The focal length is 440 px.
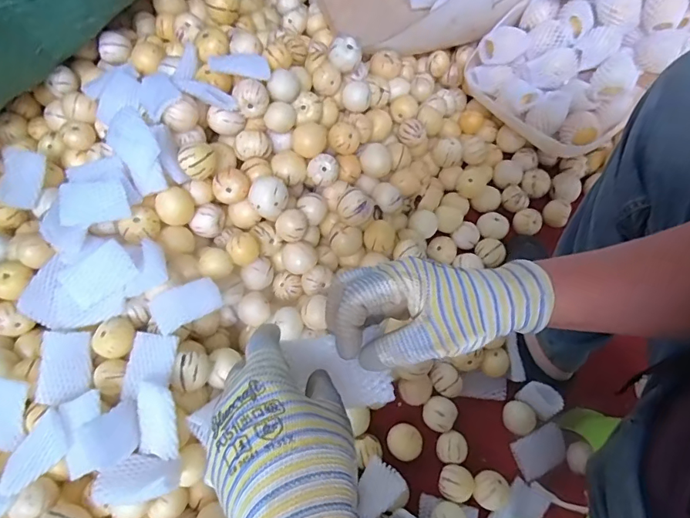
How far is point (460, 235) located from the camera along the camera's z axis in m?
0.805

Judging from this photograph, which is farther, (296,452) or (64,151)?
(64,151)

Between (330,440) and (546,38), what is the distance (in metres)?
0.839

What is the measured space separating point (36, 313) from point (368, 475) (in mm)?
495

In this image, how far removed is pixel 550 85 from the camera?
31.35 inches

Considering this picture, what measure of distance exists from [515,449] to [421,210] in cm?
41.5

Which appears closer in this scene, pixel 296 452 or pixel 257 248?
pixel 296 452

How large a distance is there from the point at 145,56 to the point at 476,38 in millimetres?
602

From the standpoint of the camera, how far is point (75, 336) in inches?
21.65

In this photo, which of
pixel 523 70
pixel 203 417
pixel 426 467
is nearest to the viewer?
pixel 203 417

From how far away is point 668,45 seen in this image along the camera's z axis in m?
0.759

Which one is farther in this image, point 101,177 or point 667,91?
point 101,177

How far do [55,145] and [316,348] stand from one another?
65.7cm

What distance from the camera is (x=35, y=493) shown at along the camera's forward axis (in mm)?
504

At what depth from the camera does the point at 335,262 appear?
73.1cm

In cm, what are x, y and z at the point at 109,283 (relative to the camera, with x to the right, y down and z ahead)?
(-30.1, 3.2, 56.0)

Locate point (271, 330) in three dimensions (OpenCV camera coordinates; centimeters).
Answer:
(-5.0, 4.9, 30.0)

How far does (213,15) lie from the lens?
75.6 cm

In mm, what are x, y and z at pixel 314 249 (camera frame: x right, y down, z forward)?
(-50, -14, 714)

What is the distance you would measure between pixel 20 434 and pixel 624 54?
1.070 metres

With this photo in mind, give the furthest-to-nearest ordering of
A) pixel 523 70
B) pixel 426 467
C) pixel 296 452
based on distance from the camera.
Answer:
pixel 523 70 > pixel 426 467 > pixel 296 452

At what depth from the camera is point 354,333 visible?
0.979 ft

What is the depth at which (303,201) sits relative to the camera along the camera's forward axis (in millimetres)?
693
